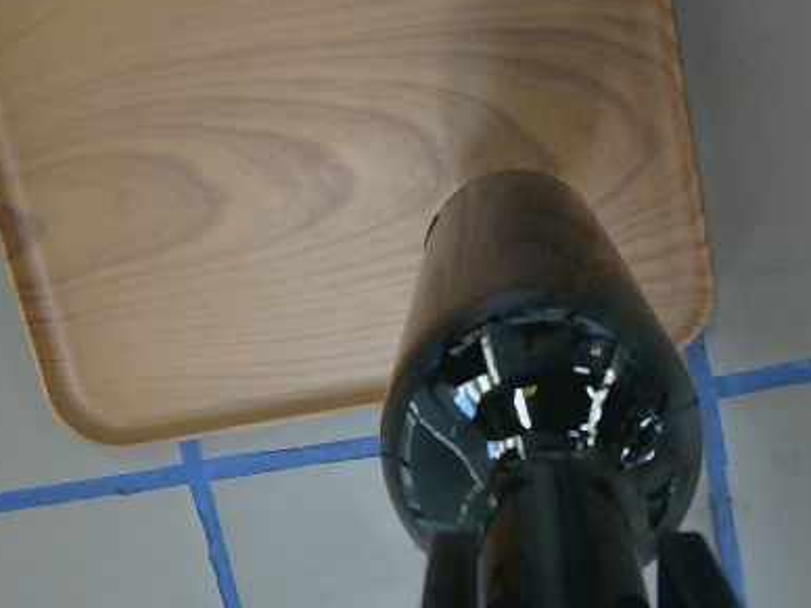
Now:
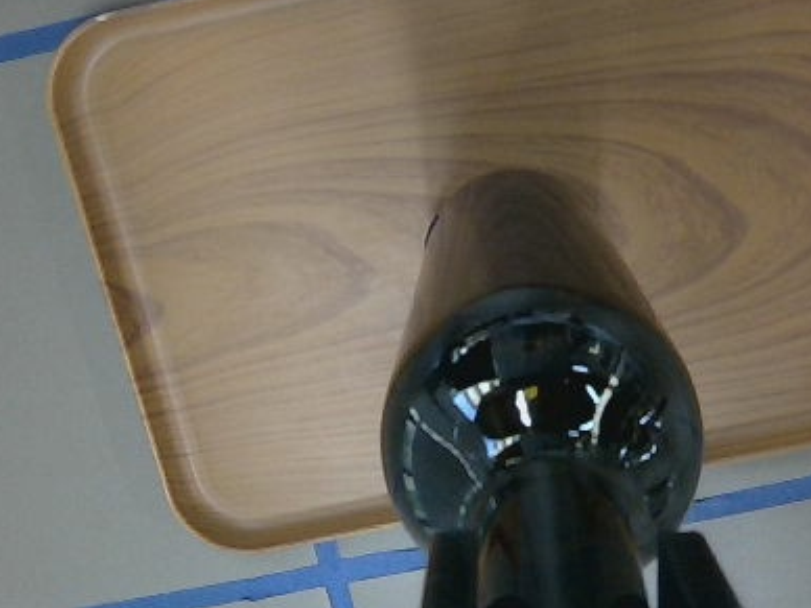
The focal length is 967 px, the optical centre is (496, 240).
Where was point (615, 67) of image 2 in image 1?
[442, 22]
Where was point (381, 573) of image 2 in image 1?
[242, 473]
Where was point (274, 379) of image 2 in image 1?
[142, 294]
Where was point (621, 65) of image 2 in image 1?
[448, 20]
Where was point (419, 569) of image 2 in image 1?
[271, 470]
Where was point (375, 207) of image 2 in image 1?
[231, 142]
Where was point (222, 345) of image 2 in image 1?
[96, 262]
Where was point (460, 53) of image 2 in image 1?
[306, 5]
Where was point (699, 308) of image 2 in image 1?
hidden
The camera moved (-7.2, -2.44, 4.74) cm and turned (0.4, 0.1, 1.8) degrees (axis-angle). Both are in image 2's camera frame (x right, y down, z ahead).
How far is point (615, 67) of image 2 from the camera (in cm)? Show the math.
In image 1: (442, 22)
Lens distortion: small
Corrected for the turn = (442, 22) rotated by (-0.4, -0.1, -1.8) degrees = (434, 31)
Shift in x = 434 - 615 = -181 px
Pixels from centre = 434 - 496 = -62 px
Depth = (focal length * move right - pixels from centre * move ahead) / shift = (967 * (-7.2) - (-62) * 4.74) / (-181) = (-6962.4 - (-293.88)) / (-181) = -6668.52 / (-181) = 36.8 cm
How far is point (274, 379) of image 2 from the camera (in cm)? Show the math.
In image 1: (142, 294)
Lens distortion: small
Corrected for the turn = (142, 294) rotated by (-0.4, -0.1, -1.8) degrees = (142, 312)
Shift in x = 142 - 274 = -132 px
Pixels from centre = 142 - 496 = -354 px
Depth = (focal length * move right - pixels from centre * move ahead) / shift = (967 * (-7.2) - (-354) * 4.74) / (-132) = (-6962.4 - (-1677.96)) / (-132) = -5284.44 / (-132) = 40.0 cm
